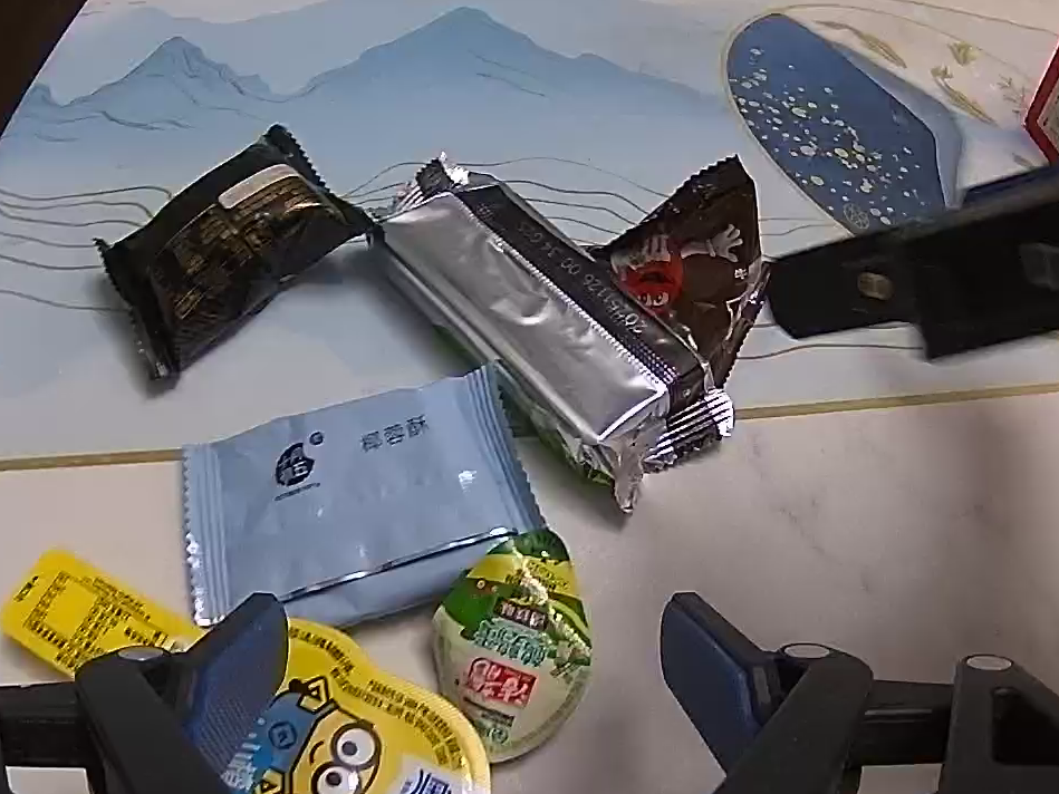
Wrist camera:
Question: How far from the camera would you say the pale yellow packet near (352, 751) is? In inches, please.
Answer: Roughly 6.5 in

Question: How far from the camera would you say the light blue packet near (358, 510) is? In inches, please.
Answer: Roughly 7.6 in

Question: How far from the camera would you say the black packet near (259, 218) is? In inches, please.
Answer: Roughly 9.0 in

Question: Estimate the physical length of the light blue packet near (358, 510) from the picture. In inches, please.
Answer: Roughly 3.4 in

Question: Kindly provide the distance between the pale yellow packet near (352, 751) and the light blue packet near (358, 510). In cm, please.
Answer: Roughly 5.6 cm

